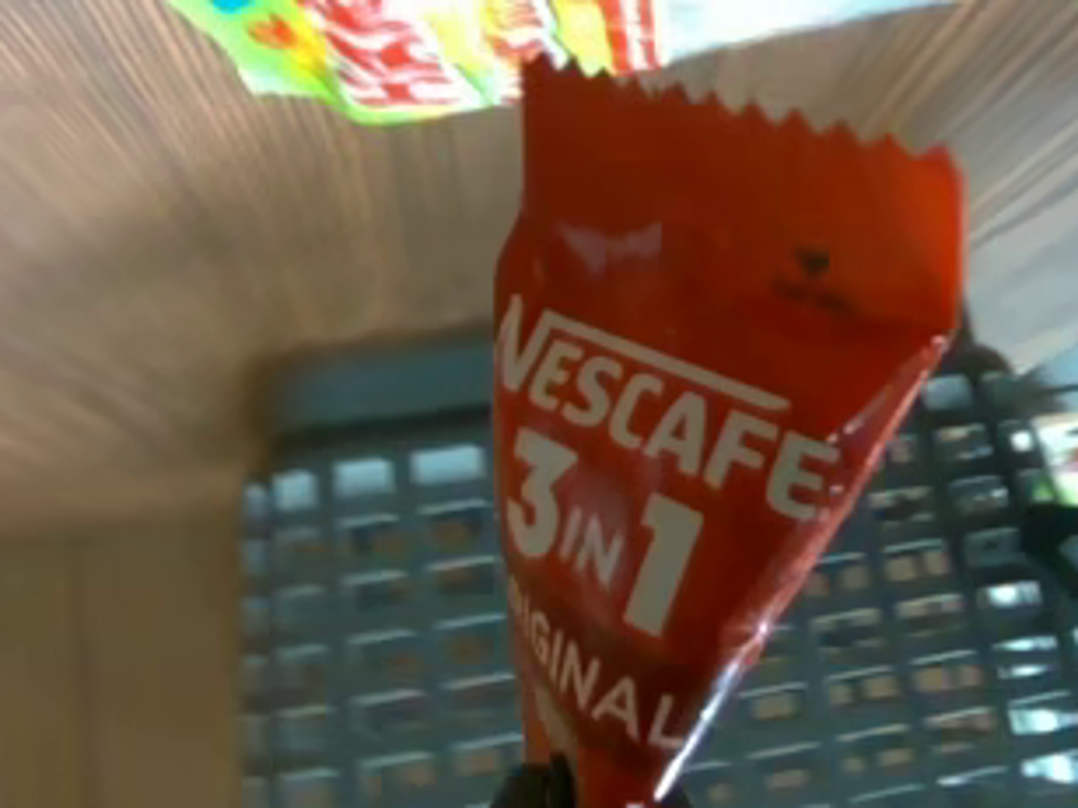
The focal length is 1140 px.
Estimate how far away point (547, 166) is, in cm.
8.7
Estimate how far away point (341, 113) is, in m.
0.268
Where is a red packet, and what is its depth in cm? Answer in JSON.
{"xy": [733, 246], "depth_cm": 8.0}
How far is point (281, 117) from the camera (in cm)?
26.5
